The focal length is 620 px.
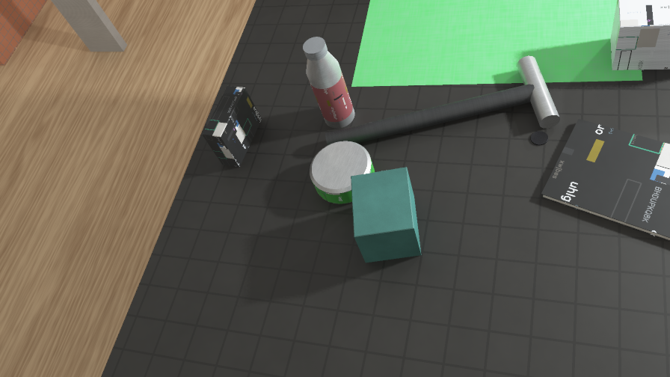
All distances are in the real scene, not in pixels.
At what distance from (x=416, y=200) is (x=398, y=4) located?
38.2 centimetres

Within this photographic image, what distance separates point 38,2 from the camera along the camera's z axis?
2.524 m

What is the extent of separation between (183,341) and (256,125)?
13.28 inches

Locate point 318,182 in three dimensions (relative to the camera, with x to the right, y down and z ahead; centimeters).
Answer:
(-2.1, -0.8, 82.1)

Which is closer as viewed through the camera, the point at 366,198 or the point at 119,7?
the point at 366,198

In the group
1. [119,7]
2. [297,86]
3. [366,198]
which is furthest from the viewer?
[119,7]

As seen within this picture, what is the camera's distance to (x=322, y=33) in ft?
3.373

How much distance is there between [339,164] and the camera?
829 millimetres

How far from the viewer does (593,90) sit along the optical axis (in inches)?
33.02

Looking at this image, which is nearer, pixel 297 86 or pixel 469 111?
pixel 469 111

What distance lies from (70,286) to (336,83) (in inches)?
49.14

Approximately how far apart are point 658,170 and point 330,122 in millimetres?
431

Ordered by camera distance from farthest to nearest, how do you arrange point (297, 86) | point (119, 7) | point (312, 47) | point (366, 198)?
point (119, 7)
point (297, 86)
point (312, 47)
point (366, 198)

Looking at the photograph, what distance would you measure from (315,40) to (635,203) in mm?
440

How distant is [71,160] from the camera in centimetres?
202.2

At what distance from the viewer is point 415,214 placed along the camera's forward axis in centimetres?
77.9

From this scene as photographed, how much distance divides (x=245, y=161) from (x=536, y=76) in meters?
0.427

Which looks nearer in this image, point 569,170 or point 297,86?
point 569,170

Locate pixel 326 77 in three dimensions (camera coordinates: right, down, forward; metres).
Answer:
(-0.011, -0.147, 0.823)

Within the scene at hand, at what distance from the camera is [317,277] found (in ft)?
2.576

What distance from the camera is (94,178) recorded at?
1953 millimetres

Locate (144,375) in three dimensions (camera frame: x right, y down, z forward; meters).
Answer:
(-0.236, 0.232, 0.768)

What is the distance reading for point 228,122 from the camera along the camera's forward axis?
34.13 inches
